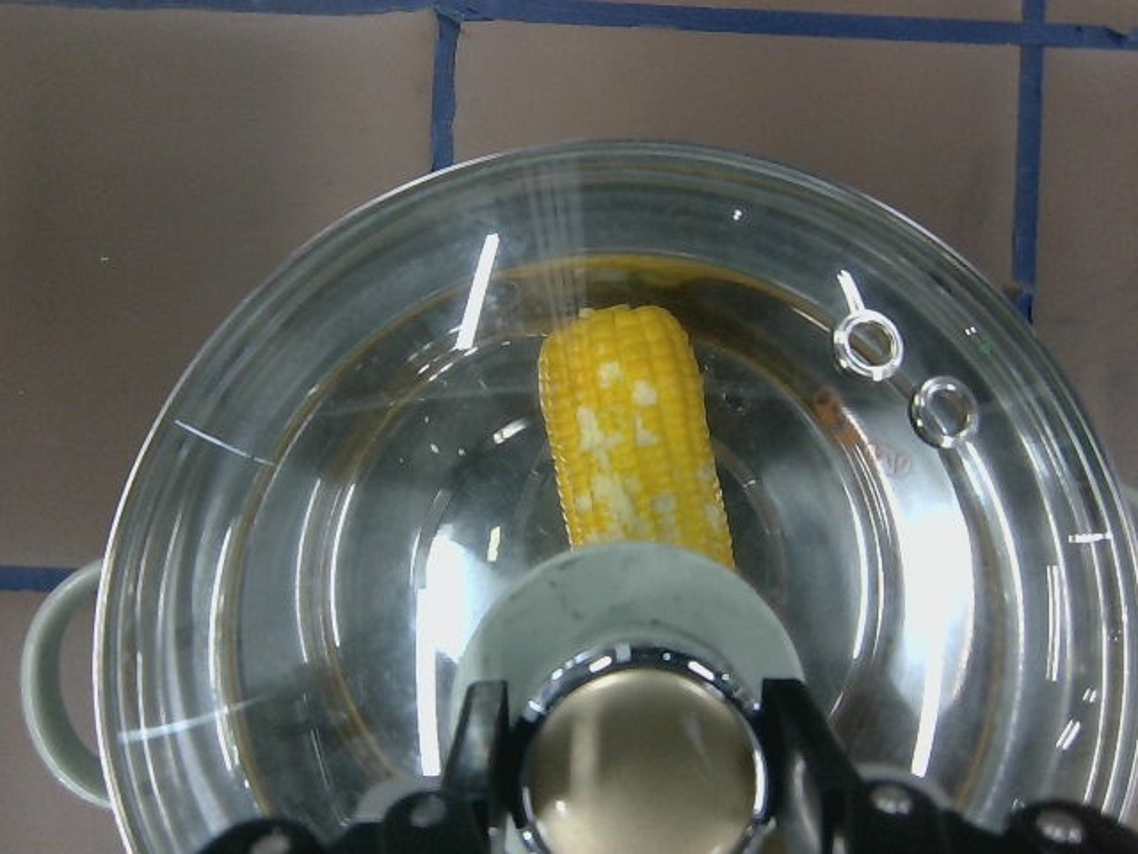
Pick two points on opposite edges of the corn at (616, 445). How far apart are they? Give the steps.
Actual size ≈ 4.7 cm
Edges: (553, 457), (706, 428)
Apparent size = √((706 - 553)² + (457 - 428)²) = 156 px
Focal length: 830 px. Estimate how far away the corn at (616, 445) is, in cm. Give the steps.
Depth = focal length × actual size / apparent size = 830 × 4.7 / 156 = 25.0 cm
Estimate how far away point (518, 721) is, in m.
0.14
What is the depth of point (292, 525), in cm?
24.0
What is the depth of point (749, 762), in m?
0.14
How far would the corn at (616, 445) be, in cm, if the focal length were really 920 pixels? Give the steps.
Depth = focal length × actual size / apparent size = 920 × 4.7 / 156 = 27.7 cm
